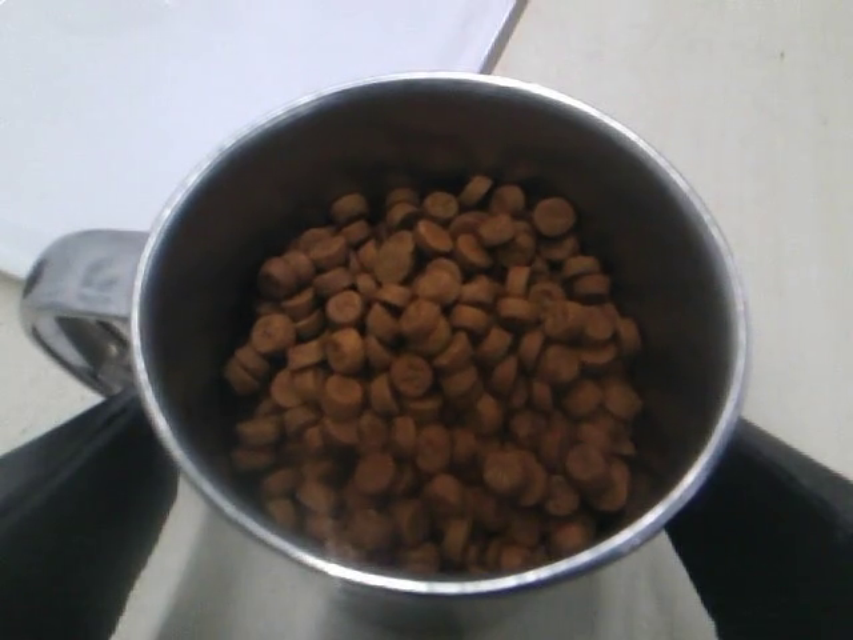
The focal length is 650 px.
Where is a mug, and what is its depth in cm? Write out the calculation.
Location: (143, 312)
Opposite edges: (229, 140), (656, 531)
Size in the image = √((656 - 229)² + (531 - 140)²) = 579 px
Real size ≈ 8.4 cm
Distance from the camera = focal length × real size / size in the image = 650 × 8.4 / 579 = 9.4 cm
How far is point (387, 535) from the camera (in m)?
0.11
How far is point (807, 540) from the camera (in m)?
0.08
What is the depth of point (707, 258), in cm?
10.0
